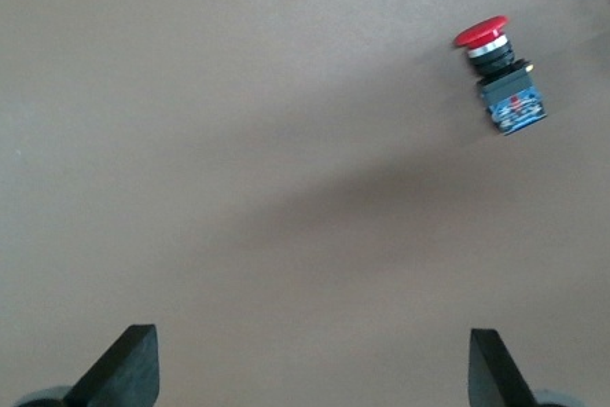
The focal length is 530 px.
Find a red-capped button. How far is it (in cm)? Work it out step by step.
Pixel: (482, 33)
Edge pixels: (456, 46), (507, 22)
Apparent size = √((507 − 456)² + (46 − 22)²) = 56 px
Real size ≈ 3.8 cm
Distance from the camera = focal length × real size ÷ apparent size = 530 × 3.8 ÷ 56 = 36.0 cm
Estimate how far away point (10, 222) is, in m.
0.457
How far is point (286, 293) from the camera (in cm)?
44.9
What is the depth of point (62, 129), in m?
0.435
